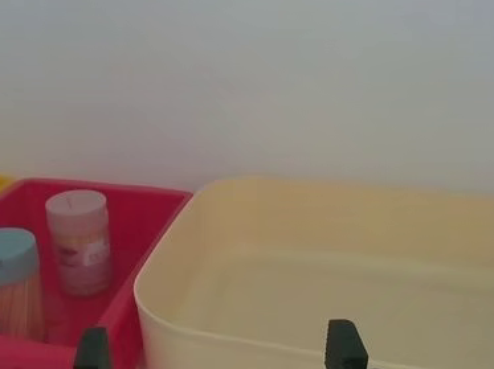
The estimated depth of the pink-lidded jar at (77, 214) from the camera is 0.396 m.
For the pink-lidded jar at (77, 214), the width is 0.042 m.
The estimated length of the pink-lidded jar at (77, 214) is 0.085 m.
